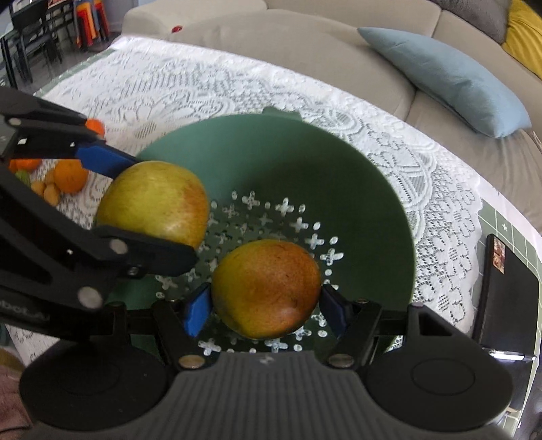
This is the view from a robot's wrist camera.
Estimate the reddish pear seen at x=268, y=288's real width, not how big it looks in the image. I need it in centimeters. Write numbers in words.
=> Six centimetres.
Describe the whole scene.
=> A black gripper with blue finger tips reaches into a green colander that has two round fruits in view. The colander sits on a white patterned tablecloth, with more small fruit off to the left. Behind the table is a beige sofa with a blue cushion.
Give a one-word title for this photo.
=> Fruit
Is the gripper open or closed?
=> Partly open, around a fruit
